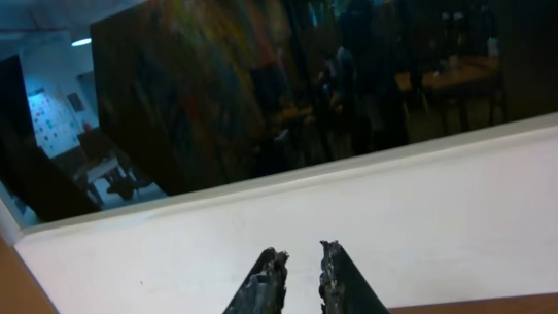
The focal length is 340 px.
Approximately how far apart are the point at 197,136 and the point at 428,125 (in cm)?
54.3

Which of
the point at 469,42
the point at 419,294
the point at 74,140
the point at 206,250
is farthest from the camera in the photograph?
the point at 74,140

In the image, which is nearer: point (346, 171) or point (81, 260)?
point (346, 171)

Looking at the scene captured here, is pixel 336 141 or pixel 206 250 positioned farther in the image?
pixel 206 250

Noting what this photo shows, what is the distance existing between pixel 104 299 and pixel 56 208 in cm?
29.9

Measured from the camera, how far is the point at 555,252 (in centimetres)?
65.1

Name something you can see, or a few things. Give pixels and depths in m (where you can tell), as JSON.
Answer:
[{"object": "white ledge", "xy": [429, 215], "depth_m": 0.677}, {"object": "dark window", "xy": [307, 81]}]

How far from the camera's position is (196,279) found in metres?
0.88

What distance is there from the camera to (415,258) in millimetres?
721

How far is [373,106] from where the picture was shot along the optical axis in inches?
28.28

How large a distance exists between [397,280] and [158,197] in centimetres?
64.0

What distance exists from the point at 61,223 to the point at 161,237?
33.9 cm

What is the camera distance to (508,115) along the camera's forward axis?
0.65 meters

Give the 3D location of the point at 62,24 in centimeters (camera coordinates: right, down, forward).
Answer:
(-51.9, -31.9, 81.3)

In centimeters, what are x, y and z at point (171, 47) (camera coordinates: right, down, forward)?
(-24.7, -25.2, 77.5)

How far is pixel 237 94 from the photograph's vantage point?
779 millimetres

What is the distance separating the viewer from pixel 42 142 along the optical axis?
939 millimetres

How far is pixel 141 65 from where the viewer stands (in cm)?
80.8
